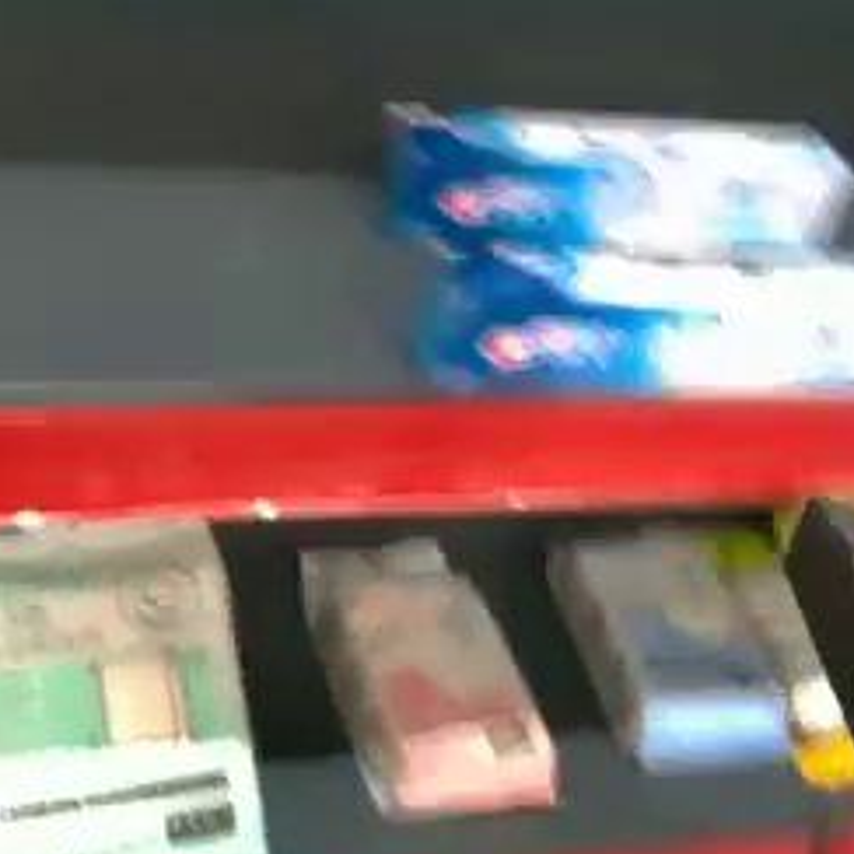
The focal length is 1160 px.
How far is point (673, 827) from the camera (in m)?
0.78
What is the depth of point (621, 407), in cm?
40.9
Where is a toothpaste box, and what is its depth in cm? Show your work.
Position in the image: (544, 320)
Endpoints: (684, 391), (687, 265)
Apparent span = √((687 - 684)² + (391 - 265)²) = 126 px
Physical span ≈ 4.4 cm
Distance from the camera = focal length × physical span / apparent span = 1160 × 4.4 / 126 = 40.5 cm
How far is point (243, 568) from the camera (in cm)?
82.8
